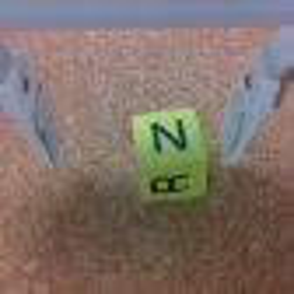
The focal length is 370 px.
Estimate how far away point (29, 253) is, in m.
0.183
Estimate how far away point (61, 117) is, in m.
0.236
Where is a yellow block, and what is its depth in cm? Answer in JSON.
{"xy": [169, 155], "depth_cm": 17.0}
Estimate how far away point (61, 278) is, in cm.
17.5
